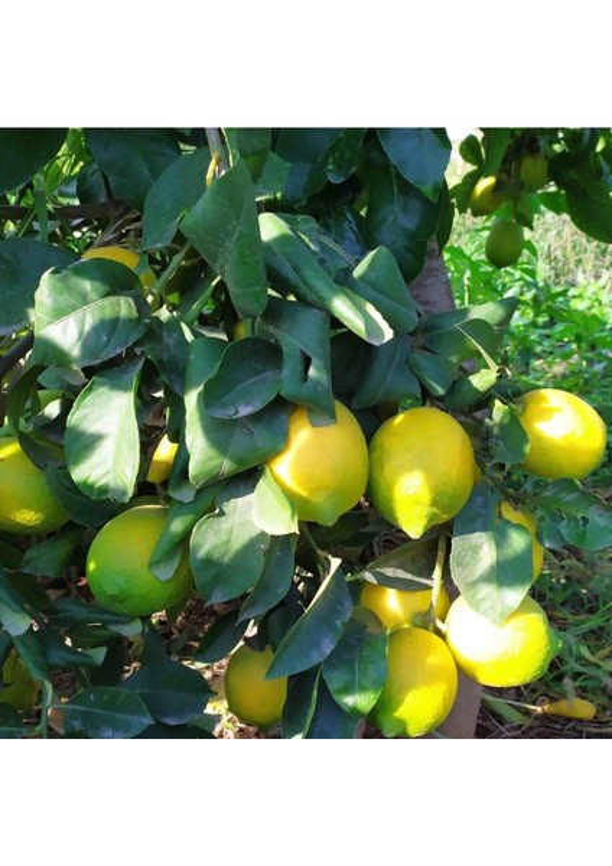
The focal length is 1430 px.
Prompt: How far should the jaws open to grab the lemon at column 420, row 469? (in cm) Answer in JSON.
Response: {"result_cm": 6.9}

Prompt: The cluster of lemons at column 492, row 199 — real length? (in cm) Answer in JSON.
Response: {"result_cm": 15.4}

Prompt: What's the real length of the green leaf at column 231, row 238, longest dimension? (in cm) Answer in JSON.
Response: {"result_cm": 8.2}

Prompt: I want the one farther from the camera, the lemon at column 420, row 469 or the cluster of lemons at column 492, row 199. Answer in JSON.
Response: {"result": "cluster of lemons"}

